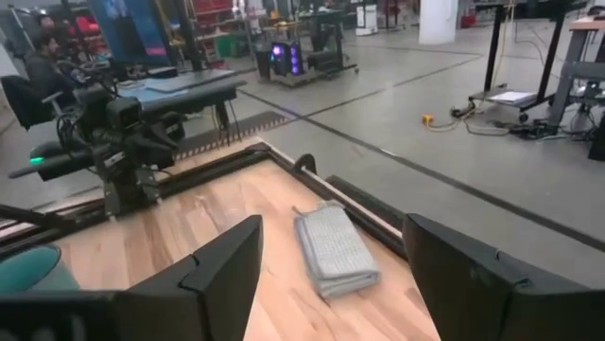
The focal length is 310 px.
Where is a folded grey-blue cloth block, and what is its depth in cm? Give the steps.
Position in the image: (333, 248)
Edge pixels: (305, 260), (360, 238)
Apparent size = √((360 − 305)² + (260 − 238)²) = 59 px
Actual size ≈ 10.1 cm
Depth = focal length × actual size ÷ apparent size = 310 × 10.1 ÷ 59 = 53.1 cm
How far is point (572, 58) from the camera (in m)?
2.288
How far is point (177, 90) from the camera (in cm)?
115.9
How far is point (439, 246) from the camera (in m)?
0.083
